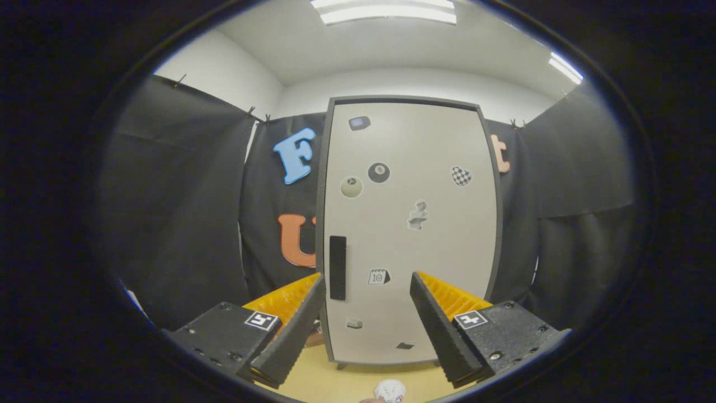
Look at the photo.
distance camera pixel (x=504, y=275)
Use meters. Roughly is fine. 0.87 m
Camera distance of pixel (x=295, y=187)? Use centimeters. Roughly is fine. 104 cm
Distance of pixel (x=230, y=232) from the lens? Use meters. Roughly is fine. 0.95 m
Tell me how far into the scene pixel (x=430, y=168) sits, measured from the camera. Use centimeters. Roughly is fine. 34 cm
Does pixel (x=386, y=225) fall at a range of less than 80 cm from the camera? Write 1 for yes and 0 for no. 1
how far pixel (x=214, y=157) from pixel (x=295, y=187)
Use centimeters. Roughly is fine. 62 cm
